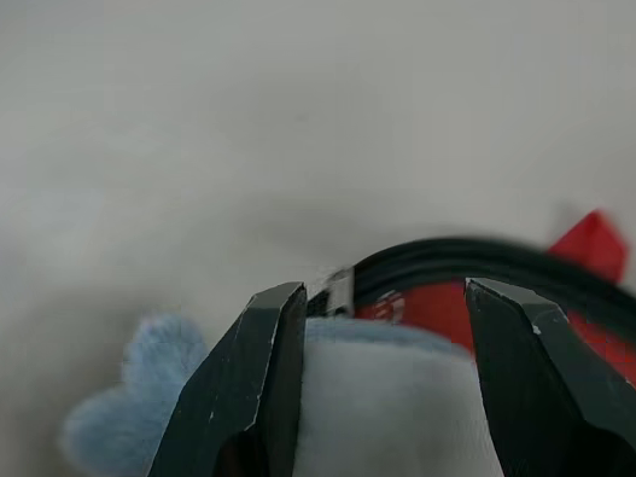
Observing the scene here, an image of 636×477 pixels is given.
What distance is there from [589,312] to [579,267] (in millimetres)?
16

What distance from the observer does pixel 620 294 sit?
153mm

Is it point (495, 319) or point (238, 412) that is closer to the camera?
point (238, 412)

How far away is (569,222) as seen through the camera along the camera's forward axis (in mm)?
177

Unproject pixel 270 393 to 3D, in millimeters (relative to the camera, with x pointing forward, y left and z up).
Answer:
(67, 7, -22)

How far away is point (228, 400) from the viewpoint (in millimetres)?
65

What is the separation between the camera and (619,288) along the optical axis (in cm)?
15.4

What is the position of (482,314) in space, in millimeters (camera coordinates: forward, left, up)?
(91, -32, -15)

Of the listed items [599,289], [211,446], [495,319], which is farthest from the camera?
[599,289]

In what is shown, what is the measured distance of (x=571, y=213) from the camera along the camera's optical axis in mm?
178

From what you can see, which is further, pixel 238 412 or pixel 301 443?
pixel 301 443

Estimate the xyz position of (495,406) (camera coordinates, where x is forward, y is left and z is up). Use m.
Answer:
(0.082, -0.031, -0.030)

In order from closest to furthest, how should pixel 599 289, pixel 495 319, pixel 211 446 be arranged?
pixel 211 446 → pixel 495 319 → pixel 599 289

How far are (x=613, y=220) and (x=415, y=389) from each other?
0.12 m

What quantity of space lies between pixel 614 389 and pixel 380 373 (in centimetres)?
4.5

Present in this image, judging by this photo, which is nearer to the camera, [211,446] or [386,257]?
[211,446]

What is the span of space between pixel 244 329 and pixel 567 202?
15.3 cm

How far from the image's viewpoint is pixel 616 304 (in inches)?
5.97

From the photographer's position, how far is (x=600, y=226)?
170 millimetres

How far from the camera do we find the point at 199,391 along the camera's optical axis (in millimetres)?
67

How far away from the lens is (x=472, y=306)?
94mm
